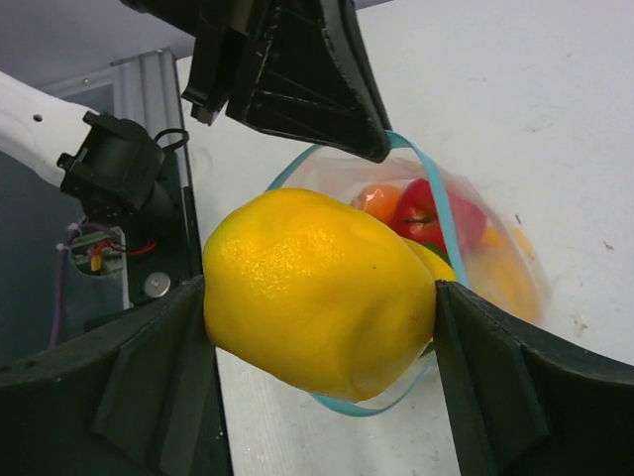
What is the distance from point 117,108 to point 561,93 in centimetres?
59.0

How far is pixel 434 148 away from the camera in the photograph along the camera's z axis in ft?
1.68

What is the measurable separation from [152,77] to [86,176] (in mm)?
313

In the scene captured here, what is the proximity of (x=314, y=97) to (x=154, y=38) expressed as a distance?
20.96 inches

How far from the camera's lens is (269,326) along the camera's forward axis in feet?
0.37

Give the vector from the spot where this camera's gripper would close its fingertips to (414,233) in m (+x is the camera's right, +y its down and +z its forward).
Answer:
(0.077, -0.022, 0.200)

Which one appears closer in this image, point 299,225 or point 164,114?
point 299,225

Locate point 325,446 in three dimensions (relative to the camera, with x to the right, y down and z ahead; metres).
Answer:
(0.008, 0.189, 0.389)

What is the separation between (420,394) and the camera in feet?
1.30

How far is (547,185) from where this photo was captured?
469 mm

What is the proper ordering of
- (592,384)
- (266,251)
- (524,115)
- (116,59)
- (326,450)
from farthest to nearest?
(116,59) > (524,115) > (326,450) > (266,251) > (592,384)

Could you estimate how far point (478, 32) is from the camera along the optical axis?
0.58 meters

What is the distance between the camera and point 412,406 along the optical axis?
1.288ft

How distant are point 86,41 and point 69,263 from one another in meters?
0.32

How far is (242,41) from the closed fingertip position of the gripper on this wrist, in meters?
0.12

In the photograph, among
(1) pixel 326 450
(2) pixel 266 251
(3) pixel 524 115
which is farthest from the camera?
(3) pixel 524 115

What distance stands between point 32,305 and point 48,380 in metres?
0.52

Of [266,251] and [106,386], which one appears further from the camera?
[266,251]

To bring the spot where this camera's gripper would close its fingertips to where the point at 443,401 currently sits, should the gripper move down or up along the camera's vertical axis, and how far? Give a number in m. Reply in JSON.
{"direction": "down", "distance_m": 0.132}

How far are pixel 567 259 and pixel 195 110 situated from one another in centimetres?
39.9

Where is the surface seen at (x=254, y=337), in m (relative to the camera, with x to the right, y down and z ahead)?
(-0.017, 0.026, 0.115)

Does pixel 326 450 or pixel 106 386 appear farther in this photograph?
pixel 326 450

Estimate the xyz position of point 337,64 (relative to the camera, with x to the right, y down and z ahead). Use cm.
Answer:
(0.9, -7.5, 18.7)

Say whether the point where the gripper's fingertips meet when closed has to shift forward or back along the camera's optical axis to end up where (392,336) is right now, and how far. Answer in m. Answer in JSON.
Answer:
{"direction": "back", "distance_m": 0.027}

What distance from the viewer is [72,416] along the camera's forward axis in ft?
0.21

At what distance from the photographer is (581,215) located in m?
0.45

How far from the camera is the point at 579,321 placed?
40.3 cm
